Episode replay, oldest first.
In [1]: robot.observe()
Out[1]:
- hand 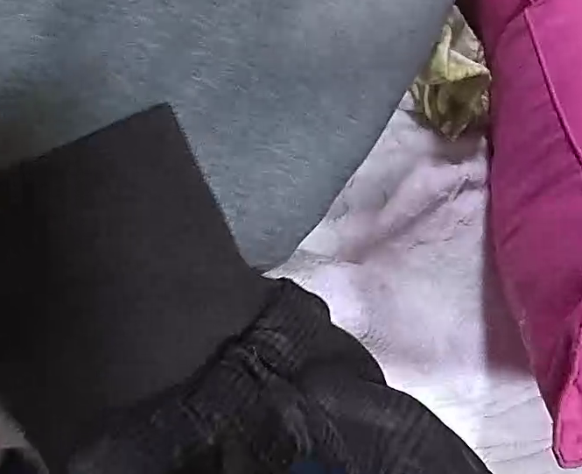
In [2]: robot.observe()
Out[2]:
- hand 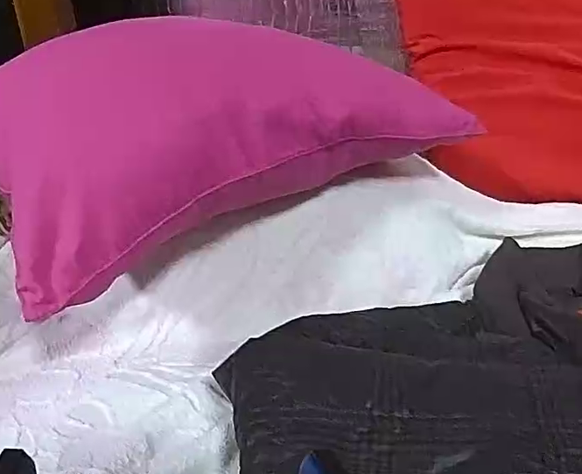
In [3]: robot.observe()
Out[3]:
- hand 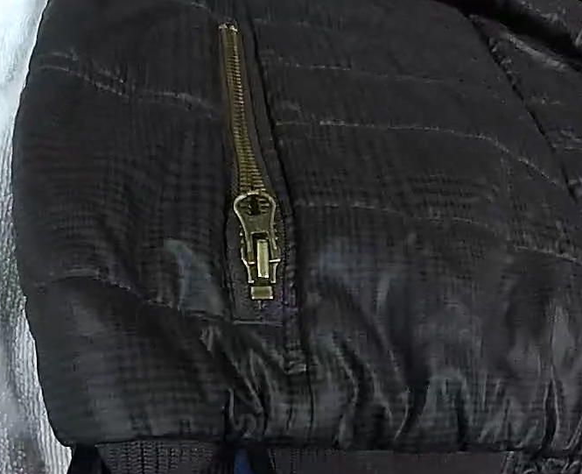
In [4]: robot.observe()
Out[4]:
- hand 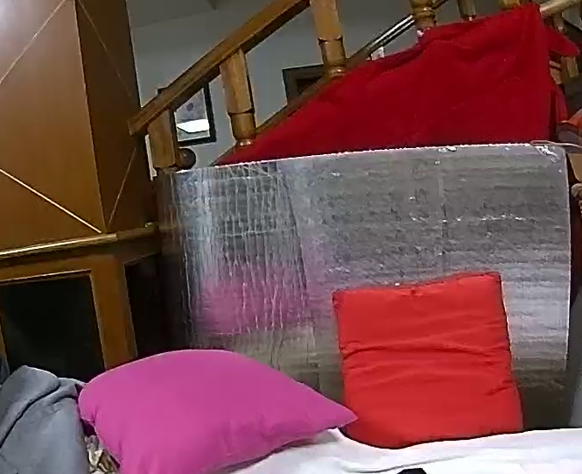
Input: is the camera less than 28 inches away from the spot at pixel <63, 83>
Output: Nope
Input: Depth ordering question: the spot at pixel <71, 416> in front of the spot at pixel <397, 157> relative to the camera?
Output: Yep
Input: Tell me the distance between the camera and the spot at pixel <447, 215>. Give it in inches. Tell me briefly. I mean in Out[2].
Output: Somewhere near 19.2 inches.
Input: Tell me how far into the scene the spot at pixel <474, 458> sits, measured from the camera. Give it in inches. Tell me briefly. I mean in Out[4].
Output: It's 35.1 inches away.
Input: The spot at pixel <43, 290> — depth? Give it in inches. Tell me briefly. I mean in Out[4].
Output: That's 44.4 inches.
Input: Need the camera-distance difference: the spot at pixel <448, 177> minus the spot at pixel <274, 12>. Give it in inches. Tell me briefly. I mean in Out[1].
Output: The gap is 4.2 inches.
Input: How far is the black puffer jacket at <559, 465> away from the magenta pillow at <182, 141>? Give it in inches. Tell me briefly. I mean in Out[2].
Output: 11.1 inches
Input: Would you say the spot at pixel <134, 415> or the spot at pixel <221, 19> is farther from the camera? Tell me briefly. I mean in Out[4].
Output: The spot at pixel <221, 19>, it's more distant.
